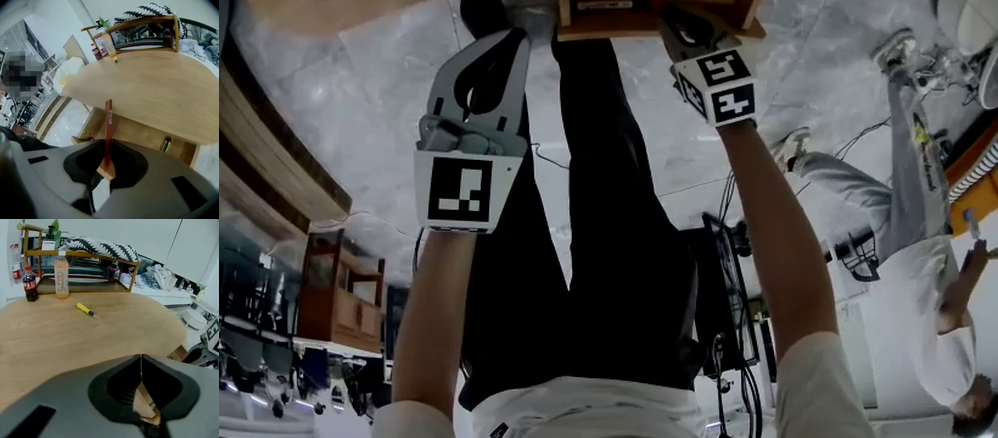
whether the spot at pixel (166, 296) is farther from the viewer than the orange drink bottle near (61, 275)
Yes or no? yes
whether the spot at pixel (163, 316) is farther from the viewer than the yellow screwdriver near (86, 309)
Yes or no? yes
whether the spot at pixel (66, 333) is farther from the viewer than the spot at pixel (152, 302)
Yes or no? no
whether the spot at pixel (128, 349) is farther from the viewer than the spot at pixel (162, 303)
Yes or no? no
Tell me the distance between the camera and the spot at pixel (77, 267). 97.8 centimetres
